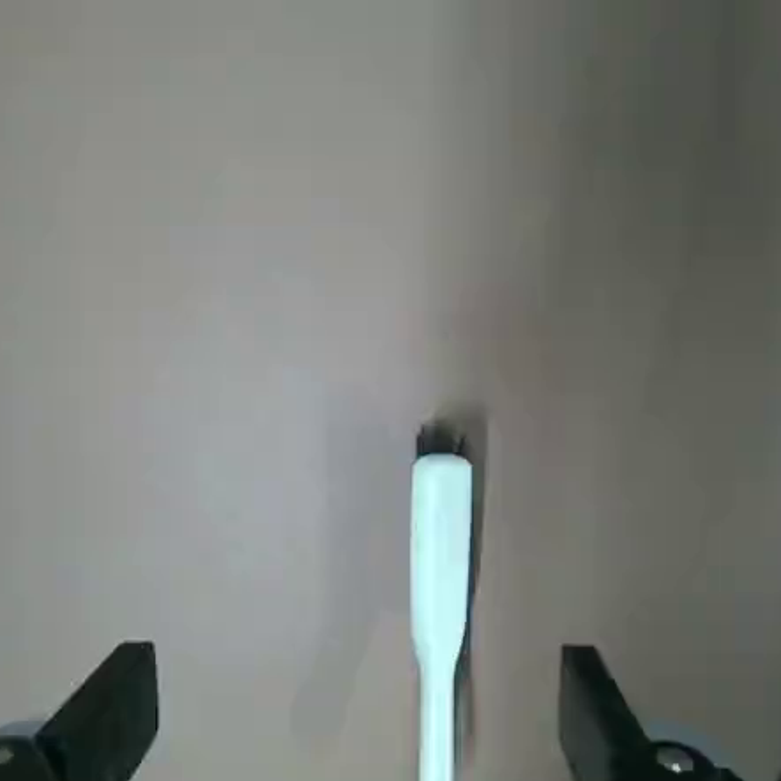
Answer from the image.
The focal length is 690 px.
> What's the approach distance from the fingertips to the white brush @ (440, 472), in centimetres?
28.1 cm
